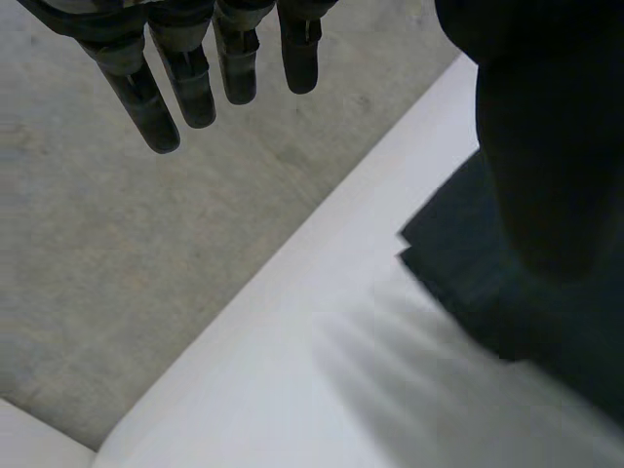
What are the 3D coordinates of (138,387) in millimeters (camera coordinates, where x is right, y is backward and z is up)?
(-299, -654, -259)

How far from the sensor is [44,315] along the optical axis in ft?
1.951

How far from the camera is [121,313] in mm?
631

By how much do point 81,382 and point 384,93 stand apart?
2.442 ft

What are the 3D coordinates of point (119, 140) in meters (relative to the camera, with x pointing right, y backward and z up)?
(-0.305, -0.600, 0.152)

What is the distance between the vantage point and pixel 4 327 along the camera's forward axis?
0.579 meters

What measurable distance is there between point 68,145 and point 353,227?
1.475ft

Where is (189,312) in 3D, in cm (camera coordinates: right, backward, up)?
(-21.5, -66.7, -13.1)

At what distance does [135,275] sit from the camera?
24.84 inches

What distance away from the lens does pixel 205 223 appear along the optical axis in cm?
65.9

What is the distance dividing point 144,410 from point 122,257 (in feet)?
0.800

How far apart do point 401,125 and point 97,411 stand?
0.733 metres

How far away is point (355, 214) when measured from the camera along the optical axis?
1.757 ft

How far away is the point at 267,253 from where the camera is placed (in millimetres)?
699

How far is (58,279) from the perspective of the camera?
0.595 metres

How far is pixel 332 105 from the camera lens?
0.710 m

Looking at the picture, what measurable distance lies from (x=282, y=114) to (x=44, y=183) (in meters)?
0.392

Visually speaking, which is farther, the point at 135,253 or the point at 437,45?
the point at 437,45

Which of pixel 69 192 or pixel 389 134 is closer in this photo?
pixel 69 192

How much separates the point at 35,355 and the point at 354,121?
67.0 cm
